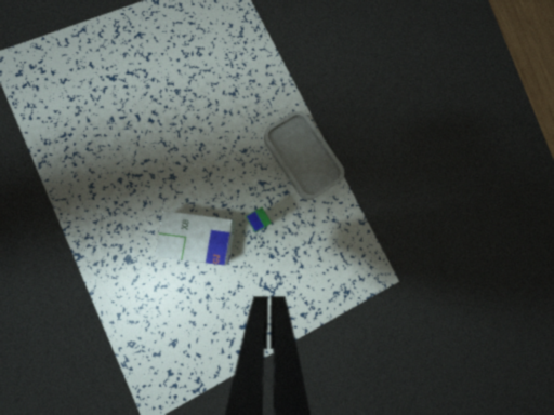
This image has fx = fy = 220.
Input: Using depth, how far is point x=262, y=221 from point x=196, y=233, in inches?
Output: 2.9 inches
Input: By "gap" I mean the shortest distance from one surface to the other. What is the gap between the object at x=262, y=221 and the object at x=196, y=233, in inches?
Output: 0.6 inches
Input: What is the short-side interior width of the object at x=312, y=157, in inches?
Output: 2.0 inches
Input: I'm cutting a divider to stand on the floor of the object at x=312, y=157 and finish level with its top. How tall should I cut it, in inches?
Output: 0.3 inches
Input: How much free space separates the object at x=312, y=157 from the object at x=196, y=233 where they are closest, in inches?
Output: 3.2 inches
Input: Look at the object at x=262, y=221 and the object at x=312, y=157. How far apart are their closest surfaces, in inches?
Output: 1.9 inches
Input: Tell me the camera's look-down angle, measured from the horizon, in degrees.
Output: 83°
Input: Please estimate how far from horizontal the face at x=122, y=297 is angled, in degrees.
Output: 0°
